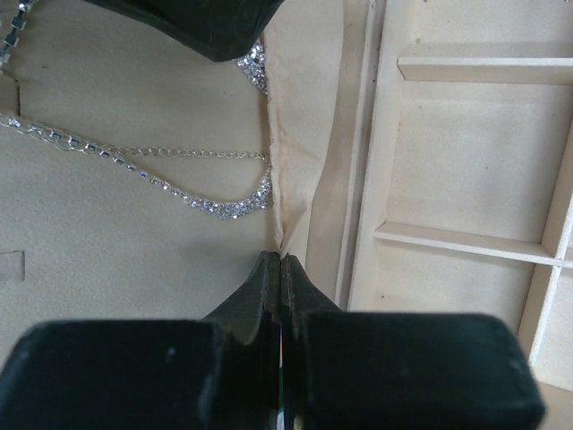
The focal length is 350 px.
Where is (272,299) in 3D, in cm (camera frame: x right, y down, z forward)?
(-0.4, 2.2, 9.3)

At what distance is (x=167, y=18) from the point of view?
7.3 centimetres

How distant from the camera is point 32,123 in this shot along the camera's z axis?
0.290 feet

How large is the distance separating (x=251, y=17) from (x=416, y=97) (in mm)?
137

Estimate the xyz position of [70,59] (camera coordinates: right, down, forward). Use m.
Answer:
(-0.057, -0.041, 0.091)

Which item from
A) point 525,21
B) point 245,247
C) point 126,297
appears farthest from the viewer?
point 525,21

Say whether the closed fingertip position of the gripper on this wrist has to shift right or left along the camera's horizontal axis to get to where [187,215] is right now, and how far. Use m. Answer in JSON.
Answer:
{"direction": "left", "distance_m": 0.031}

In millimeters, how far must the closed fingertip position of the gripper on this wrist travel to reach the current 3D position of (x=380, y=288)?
98

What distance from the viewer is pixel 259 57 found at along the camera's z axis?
12.3 centimetres

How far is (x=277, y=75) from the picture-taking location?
0.128 m

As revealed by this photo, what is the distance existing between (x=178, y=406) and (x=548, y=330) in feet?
0.708

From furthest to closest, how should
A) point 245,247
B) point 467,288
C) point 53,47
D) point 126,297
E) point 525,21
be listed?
point 467,288 > point 525,21 > point 245,247 > point 126,297 > point 53,47

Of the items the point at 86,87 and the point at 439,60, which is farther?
the point at 439,60

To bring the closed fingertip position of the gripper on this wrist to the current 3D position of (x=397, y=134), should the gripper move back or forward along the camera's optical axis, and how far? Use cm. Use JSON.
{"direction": "forward", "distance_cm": 5.3}

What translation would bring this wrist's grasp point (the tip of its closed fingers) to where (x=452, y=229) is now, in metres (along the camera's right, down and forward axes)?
(0.097, -0.011, 0.048)

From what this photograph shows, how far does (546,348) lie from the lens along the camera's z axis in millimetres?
184

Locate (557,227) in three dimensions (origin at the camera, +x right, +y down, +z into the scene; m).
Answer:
(0.134, 0.005, 0.172)

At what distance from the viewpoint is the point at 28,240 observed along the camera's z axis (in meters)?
0.092

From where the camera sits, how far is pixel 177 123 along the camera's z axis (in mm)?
113

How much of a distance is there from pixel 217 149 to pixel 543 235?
0.552 feet

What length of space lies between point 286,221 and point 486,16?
0.481ft

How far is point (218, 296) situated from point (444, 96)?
15.6 cm

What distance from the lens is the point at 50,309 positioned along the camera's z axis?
0.323 feet

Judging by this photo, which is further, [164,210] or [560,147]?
[560,147]

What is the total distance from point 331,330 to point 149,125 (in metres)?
0.095

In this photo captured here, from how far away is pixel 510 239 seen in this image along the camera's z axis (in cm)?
18.4

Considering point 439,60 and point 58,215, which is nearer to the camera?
point 58,215
